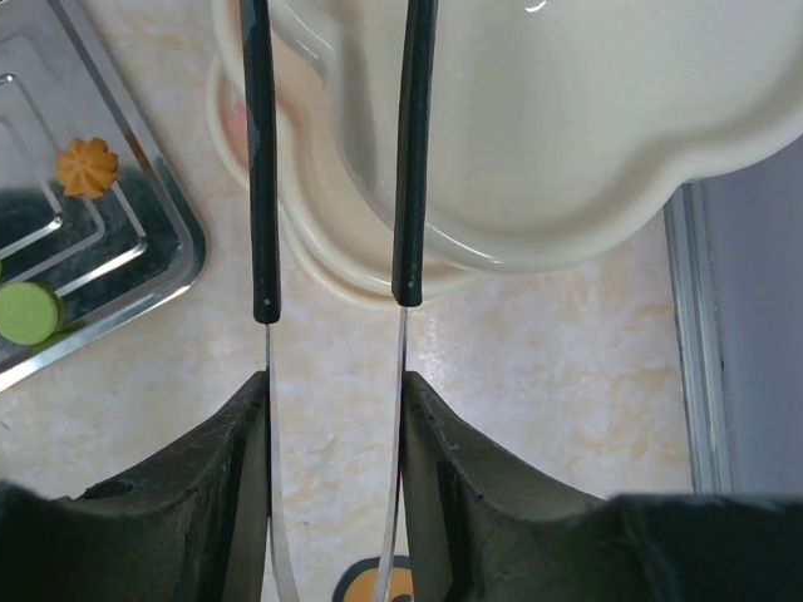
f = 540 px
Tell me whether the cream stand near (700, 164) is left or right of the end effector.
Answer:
right
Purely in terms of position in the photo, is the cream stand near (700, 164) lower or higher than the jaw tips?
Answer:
higher
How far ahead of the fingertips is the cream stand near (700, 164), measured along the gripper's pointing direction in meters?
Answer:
0.063
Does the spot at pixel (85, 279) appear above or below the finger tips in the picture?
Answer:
above
